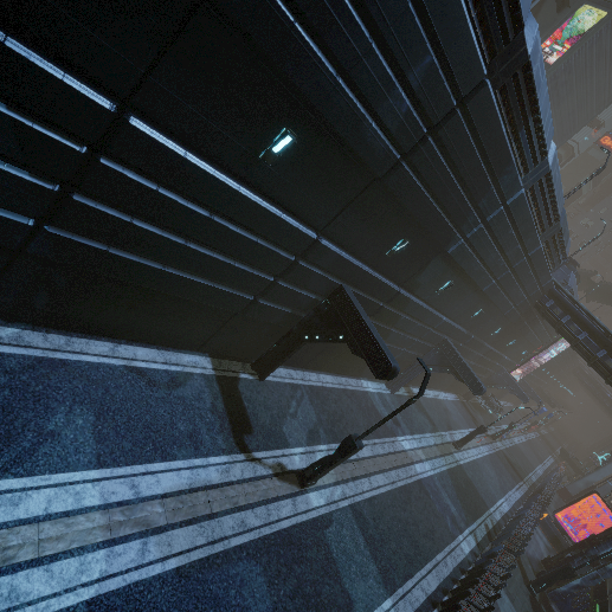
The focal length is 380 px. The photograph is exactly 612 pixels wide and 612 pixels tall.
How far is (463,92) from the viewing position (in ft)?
29.5

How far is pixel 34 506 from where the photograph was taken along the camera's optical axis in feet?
24.4

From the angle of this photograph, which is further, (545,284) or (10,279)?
(545,284)

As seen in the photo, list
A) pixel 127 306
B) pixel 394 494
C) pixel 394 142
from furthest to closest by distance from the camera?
1. pixel 394 494
2. pixel 127 306
3. pixel 394 142

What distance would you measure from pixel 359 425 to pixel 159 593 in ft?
38.7

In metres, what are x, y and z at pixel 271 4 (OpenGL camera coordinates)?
(-0.57, 5.05, -6.02)

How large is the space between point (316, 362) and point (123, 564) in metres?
11.3

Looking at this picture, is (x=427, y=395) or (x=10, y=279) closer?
(x=10, y=279)

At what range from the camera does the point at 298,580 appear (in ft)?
34.4

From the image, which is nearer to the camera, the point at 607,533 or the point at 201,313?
the point at 201,313

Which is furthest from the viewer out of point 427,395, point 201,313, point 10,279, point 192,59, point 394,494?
point 427,395

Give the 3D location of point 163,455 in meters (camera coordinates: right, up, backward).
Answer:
(-3.54, -3.70, -9.97)

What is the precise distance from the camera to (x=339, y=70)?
7545 mm

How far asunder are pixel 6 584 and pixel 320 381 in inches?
516

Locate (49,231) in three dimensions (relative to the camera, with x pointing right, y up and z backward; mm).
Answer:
(-5062, 1503, -7637)

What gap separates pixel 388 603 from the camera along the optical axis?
40.5 feet

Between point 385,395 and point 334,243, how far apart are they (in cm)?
1402

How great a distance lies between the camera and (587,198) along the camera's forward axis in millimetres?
65693

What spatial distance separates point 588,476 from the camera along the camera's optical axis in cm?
3906

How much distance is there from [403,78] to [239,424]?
1087cm

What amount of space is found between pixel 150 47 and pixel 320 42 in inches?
119

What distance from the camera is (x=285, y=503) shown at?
11918 millimetres

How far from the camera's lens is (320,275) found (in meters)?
12.5
